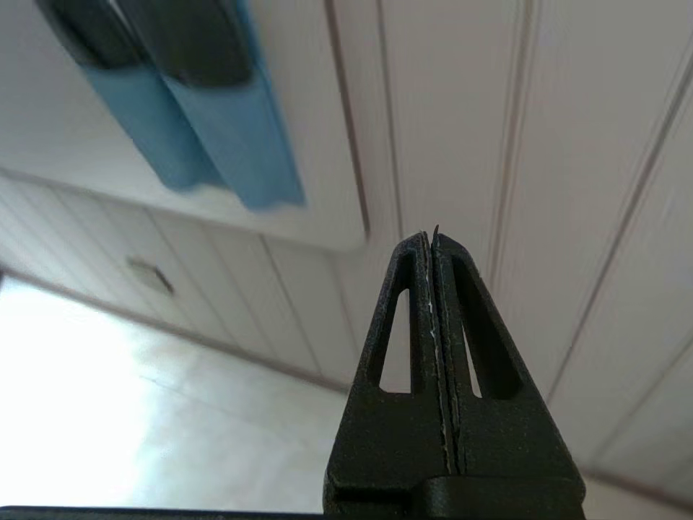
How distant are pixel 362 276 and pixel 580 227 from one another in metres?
0.338

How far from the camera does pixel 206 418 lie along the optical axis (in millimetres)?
1171

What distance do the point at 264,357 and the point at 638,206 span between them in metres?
0.951

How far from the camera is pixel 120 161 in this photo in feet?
2.409

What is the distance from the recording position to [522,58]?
0.375 m

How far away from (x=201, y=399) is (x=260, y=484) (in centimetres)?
27.5

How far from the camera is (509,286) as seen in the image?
1.971 ft

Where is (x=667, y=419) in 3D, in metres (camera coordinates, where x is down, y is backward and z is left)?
(0.241, -0.676, -0.483)

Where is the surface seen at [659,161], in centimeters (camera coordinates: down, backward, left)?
(-8.5, -38.8, -26.8)

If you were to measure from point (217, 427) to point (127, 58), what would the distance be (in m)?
0.881

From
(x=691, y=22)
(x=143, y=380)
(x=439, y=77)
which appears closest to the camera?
(x=691, y=22)

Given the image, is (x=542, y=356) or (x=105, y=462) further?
(x=105, y=462)

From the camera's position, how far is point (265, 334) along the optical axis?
108.1cm

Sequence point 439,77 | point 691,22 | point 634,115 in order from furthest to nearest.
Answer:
point 439,77 > point 634,115 > point 691,22

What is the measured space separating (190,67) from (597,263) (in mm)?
463

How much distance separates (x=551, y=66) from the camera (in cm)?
36.9

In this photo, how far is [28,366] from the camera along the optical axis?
4.546ft

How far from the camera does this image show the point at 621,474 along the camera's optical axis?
0.888 m

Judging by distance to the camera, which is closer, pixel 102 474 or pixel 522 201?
pixel 522 201

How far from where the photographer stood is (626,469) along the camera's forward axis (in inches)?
33.91

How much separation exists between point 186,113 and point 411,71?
0.250m

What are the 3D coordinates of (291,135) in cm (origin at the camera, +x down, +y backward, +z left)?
(-13.8, -53.6, 5.9)

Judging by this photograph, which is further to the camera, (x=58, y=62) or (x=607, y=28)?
(x=58, y=62)
